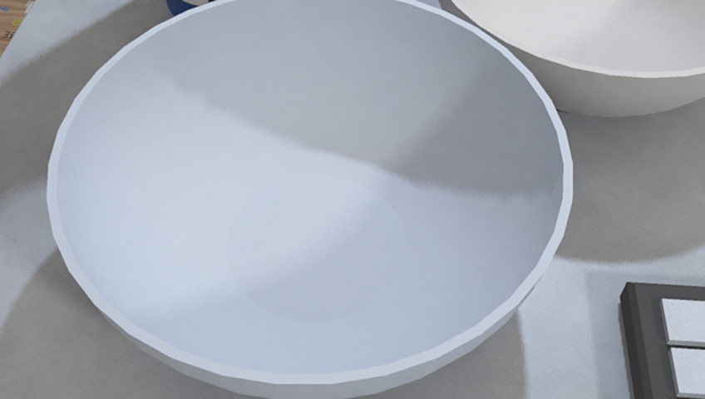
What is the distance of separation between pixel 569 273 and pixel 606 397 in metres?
0.050

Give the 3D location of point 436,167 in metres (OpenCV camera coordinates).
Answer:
(0.033, -0.013, 0.333)

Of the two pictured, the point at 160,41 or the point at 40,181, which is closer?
the point at 160,41

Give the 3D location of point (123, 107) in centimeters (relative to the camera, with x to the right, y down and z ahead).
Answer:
(-8.4, -3.4, 31.0)

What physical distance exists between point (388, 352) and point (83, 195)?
116mm

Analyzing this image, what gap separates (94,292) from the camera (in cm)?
24.2

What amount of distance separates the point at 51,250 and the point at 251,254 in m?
0.077

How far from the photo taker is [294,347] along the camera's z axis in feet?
0.951

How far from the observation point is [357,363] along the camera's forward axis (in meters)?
0.279

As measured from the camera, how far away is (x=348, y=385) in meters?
0.228

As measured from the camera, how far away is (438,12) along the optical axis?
0.320 metres

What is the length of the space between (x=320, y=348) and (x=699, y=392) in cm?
12.4

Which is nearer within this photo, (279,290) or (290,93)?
(279,290)

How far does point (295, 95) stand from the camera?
34.7 centimetres

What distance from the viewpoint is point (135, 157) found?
314mm

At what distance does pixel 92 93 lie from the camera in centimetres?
29.4

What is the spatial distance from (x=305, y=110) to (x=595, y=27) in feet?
0.494

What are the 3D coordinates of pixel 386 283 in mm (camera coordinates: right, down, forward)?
(12, 31, 309)

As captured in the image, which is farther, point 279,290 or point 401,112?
point 401,112

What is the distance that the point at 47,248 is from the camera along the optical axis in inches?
12.69

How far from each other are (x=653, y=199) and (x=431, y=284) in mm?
103
